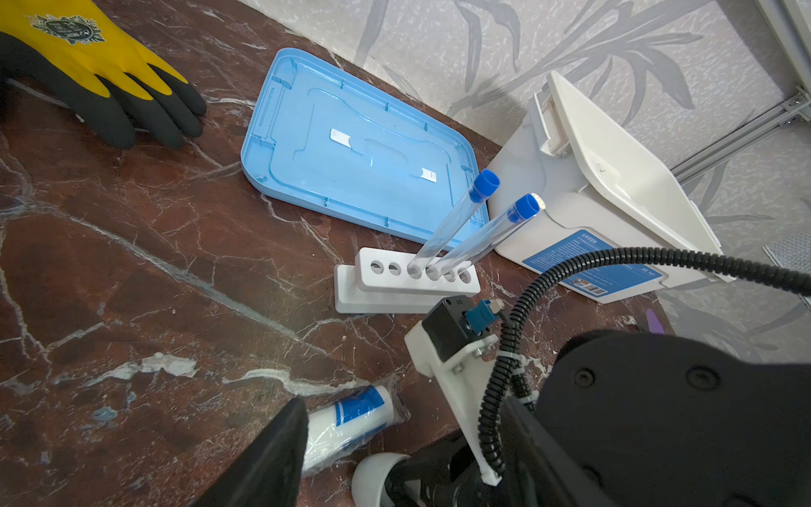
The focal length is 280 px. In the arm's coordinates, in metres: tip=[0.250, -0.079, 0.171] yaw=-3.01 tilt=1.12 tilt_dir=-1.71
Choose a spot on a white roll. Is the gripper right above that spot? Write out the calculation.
White roll: at (344, 423)
Spot straight below the gripper: (294, 439)
Offset right in the picture: about 0.028 m
Offset up in the picture: about 0.007 m
Picture right, in the arm's axes = (cos(yaw), sin(yaw)) = (cos(-3.01), sin(-3.01)) = (-0.991, -0.131)
Picture up, in the arm's axes = (-sin(yaw), cos(yaw)) = (0.131, -0.991)
Move = offset right * picture right + offset up * picture up = 0.028 * (-0.991, -0.131) + 0.007 * (0.131, -0.991) = (-0.027, -0.011) m
Goal = tip + move = (0.250, -0.079) + (-0.027, -0.011) = (0.223, -0.090) m
Length of the move = sqrt((-0.027)^2 + (-0.011)^2) = 0.029 m
Lined up (within 0.02 m)? 0.029 >= 0.02, so no
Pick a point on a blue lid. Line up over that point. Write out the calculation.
Blue lid: at (485, 183)
Spot straight below the gripper: (294, 439)
Offset right in the picture: about 0.067 m
Offset up in the picture: about 0.133 m
Picture right, in the arm's axes = (cos(yaw), sin(yaw)) = (cos(-3.01), sin(-3.01)) = (-0.991, -0.131)
Picture up, in the arm's axes = (-sin(yaw), cos(yaw)) = (0.131, -0.991)
Move = offset right * picture right + offset up * picture up = 0.067 * (-0.991, -0.131) + 0.133 * (0.131, -0.991) = (-0.049, -0.141) m
Goal = tip + move = (0.250, -0.079) + (-0.049, -0.141) = (0.201, -0.220) m
Length of the move = sqrt((-0.049)^2 + (-0.141)^2) = 0.149 m
Lined up already (within 0.02 m)? 0.149 >= 0.02, so no
